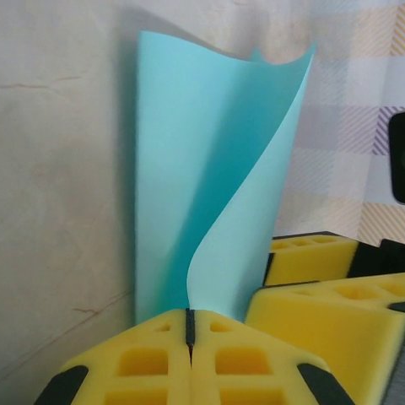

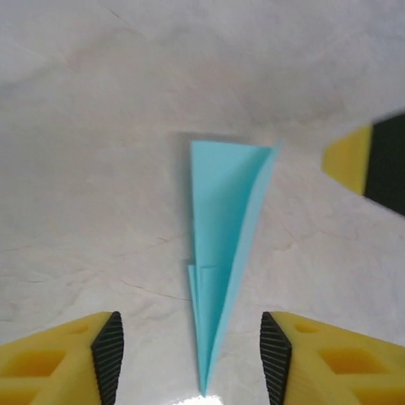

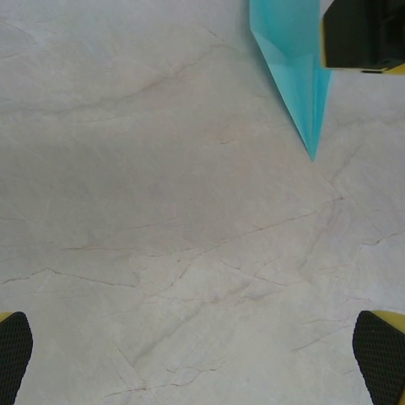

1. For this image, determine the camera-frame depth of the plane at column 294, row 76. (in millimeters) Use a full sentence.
The camera is 317 millimetres from the plane at column 294, row 76.
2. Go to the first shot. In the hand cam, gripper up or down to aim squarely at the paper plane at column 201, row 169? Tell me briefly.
Up, in the image.
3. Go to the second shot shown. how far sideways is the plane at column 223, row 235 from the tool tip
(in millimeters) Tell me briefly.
It comes to 29 millimetres right.
